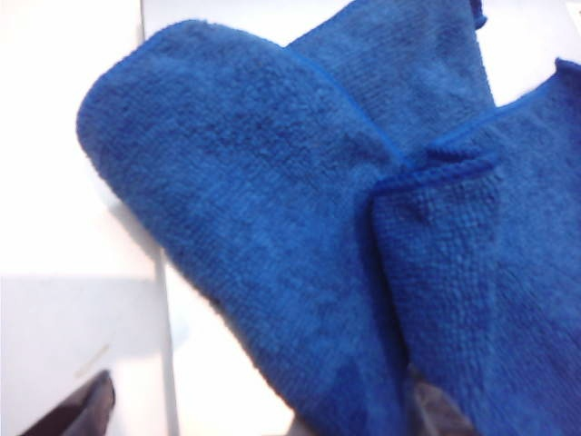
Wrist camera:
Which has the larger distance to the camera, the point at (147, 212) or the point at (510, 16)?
The point at (510, 16).
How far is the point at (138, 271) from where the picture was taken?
About 6.2 in.
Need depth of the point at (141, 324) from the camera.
About 5.9 in.
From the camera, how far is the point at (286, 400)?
About 5.1 in.
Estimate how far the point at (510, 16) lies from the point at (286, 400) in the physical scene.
About 8.7 in.
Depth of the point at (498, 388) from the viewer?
About 5.0 in.
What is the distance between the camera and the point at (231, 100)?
About 5.0 in.
